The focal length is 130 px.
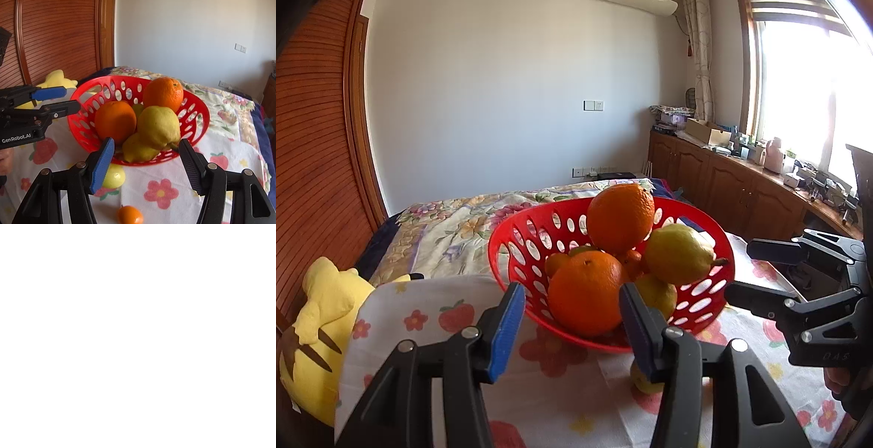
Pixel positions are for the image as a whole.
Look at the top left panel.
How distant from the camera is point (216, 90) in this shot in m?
0.984

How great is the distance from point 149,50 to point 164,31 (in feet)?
1.288

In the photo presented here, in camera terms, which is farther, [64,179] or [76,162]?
[76,162]

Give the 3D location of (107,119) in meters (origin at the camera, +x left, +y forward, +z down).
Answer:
(0.049, 0.212, 0.012)

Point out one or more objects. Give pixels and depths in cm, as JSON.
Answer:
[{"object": "wardrobe", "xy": [58, 26], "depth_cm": 62.0}, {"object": "oranges", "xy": [115, 120], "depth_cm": 21.2}, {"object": "tablecloth", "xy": [236, 156], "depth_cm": 22.8}, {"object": "basket", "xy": [194, 102], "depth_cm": 24.1}]

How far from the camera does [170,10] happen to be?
1.335 m

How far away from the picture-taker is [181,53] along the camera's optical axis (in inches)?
64.66

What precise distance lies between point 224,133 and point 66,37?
4.010 ft

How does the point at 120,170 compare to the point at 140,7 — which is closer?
the point at 120,170

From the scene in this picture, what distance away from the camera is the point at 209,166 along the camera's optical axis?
0.071 m

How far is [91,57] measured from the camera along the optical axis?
1034mm

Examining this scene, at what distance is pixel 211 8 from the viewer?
1.057 metres

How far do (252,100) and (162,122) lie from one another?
6.426 feet

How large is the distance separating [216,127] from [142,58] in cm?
166.2

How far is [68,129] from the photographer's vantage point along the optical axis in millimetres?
293

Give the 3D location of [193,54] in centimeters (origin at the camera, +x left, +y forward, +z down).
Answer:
(-76.6, 156.6, -78.9)

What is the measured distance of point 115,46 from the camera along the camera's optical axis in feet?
6.655

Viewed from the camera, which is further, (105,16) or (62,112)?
(105,16)
